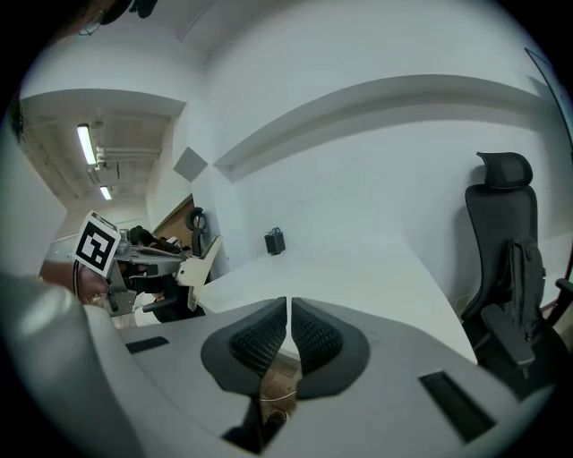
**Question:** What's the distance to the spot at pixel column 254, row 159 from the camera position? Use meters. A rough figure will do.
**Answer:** Approximately 0.99 meters.

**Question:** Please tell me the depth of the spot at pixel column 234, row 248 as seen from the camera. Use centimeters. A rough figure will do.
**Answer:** 113 centimeters.

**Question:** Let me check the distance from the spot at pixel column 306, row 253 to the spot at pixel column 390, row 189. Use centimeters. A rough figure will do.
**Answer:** It comes to 59 centimeters.

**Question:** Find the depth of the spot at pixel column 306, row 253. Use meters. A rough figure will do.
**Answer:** The camera is 0.80 meters from the spot at pixel column 306, row 253.

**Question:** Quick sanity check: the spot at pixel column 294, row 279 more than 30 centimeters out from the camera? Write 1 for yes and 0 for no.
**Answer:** 1

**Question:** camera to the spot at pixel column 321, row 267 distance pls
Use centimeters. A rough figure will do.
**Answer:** The depth is 57 centimeters.

